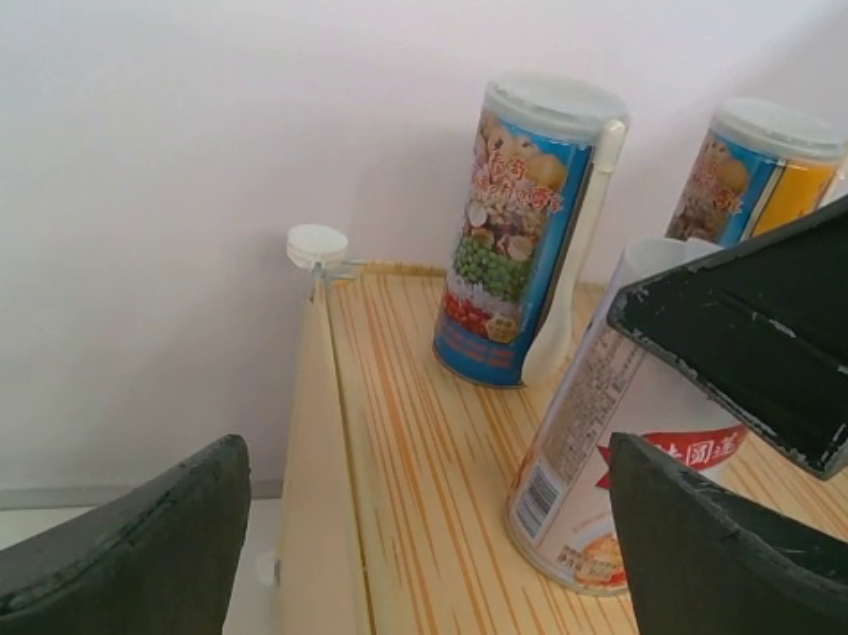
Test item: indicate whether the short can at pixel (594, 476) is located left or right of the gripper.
Right
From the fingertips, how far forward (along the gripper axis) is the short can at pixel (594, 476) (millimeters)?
Approx. 41 mm
